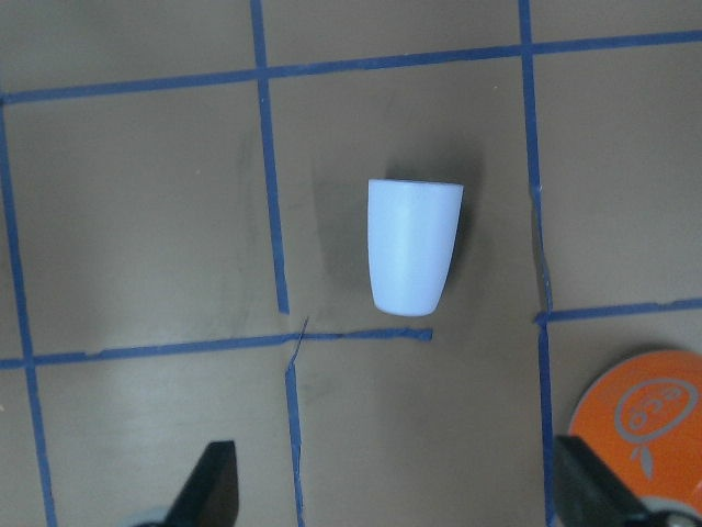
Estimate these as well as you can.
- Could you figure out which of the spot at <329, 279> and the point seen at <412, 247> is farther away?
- the spot at <329, 279>
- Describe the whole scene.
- A plain grey surface is divided by blue lines into a rough grid, with gaps and uneven joins in some of the lines. A smooth, pale blue-white object that narrows toward one rounded end lies in one of the sections, and a round orange item with a pale printed design is partly visible at the lower right. Two dark, blurry gripper tips reach in from the bottom edge.
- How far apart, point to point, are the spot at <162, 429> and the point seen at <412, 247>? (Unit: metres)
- around 0.294 m
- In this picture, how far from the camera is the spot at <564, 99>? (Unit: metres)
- around 0.456 m
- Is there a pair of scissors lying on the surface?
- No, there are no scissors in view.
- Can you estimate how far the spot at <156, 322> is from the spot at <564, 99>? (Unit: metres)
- around 0.424 m
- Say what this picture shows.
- It shows a pale, tapered object on a grey surface marked with blue lines, with part of a round orange item at the right edge and dark gripper tips at the bottom.
